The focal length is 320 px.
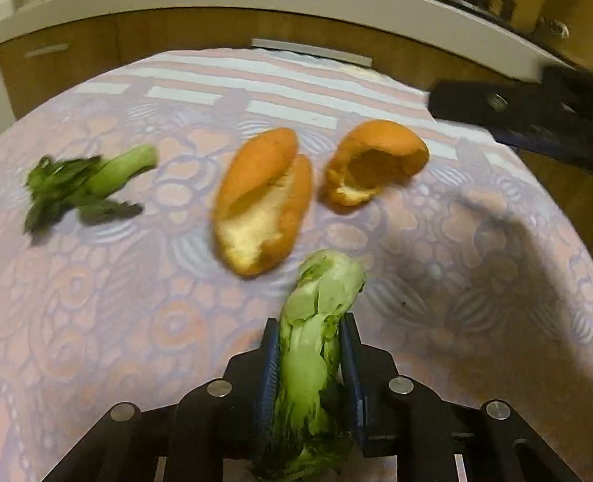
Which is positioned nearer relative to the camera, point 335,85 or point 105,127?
point 105,127

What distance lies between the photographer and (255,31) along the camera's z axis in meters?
0.325

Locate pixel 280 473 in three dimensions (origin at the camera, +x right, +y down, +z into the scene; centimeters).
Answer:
(-0.6, 7.3, 8.2)

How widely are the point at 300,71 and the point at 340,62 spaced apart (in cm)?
7.1

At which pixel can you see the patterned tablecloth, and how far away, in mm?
(52, 345), 111 mm

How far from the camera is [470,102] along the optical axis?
10.2cm

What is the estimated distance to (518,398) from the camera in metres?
0.117

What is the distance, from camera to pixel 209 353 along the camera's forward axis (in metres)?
0.123

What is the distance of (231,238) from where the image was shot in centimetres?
13.9

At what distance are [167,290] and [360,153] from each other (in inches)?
4.60

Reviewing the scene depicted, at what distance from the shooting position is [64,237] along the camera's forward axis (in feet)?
0.483

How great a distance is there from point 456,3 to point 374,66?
0.172 meters

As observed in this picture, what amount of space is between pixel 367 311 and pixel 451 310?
0.149 ft

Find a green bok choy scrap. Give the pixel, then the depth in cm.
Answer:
(312, 345), 10.1 cm

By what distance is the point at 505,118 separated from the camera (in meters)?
0.090

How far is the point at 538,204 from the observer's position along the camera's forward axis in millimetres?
213

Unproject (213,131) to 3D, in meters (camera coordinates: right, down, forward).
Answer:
(-0.060, -0.077, 0.214)

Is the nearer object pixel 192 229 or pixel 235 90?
pixel 192 229

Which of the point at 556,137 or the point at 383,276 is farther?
the point at 383,276
